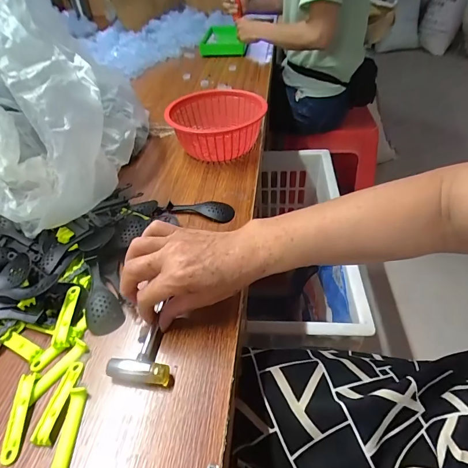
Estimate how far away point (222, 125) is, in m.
0.60
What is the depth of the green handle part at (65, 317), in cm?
38.9
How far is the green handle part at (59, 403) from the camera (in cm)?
32.6
